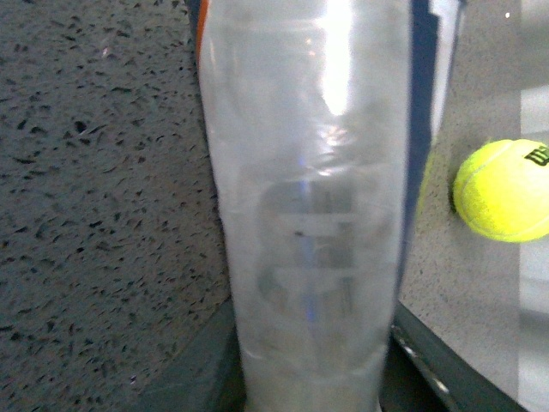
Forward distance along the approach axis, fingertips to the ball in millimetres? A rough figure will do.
98 mm.
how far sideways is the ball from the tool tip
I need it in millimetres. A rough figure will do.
Right: 121 mm.
